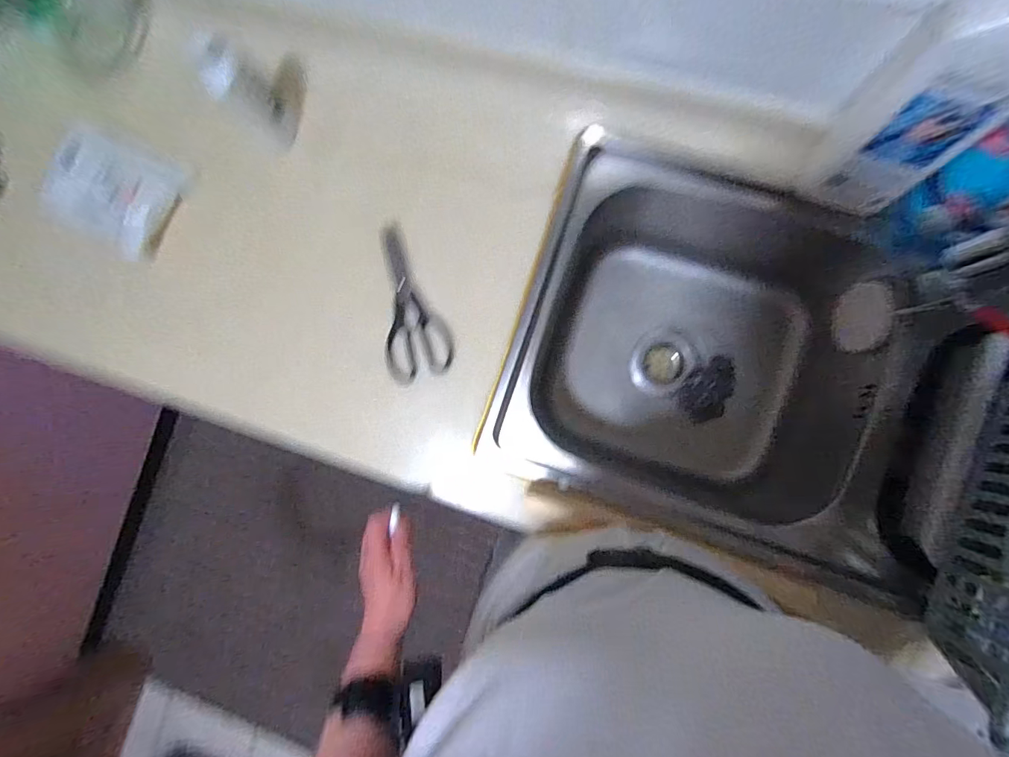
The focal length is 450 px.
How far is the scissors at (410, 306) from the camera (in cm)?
57.5
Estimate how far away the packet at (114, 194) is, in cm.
60.5
